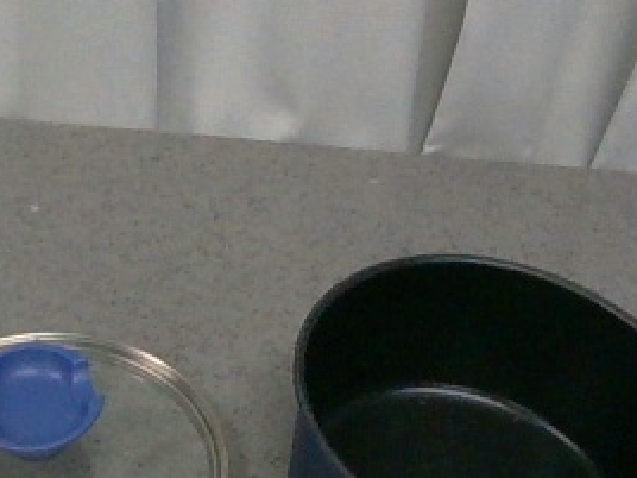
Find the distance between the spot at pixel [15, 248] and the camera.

about 56.7 centimeters

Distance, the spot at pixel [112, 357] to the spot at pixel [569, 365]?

about 22.9 centimeters

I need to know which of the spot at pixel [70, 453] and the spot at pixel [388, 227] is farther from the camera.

the spot at pixel [388, 227]

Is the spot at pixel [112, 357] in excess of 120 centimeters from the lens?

nope

